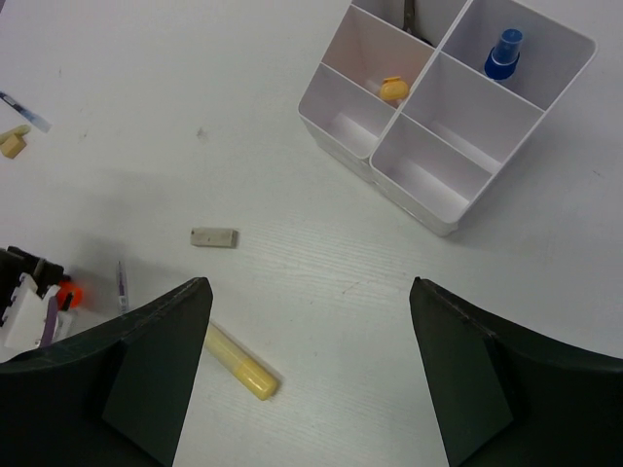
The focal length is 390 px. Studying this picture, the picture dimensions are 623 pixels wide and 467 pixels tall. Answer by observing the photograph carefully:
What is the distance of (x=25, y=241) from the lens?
531 mm

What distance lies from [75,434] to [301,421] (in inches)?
13.68

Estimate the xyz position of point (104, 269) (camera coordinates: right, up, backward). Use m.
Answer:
(-0.258, -0.047, -0.483)

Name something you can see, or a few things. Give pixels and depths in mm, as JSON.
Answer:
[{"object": "blue-capped bottle", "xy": [503, 53], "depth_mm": 281}]

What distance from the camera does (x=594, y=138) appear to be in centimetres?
36.3

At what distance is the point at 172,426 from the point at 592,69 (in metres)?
0.47

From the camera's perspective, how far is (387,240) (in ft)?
1.29

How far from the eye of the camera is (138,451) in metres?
0.09

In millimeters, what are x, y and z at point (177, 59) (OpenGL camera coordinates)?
(-181, 239, -529)

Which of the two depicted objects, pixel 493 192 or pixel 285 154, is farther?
pixel 285 154

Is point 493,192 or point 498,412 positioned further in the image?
point 493,192

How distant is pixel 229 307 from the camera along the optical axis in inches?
16.74

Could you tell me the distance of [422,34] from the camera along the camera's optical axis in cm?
37.4

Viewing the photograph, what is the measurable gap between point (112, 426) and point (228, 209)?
1.264 ft

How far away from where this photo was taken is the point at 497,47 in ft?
0.93

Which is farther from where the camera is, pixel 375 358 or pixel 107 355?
pixel 375 358

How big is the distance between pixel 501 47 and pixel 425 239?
180 mm

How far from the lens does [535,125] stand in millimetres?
275
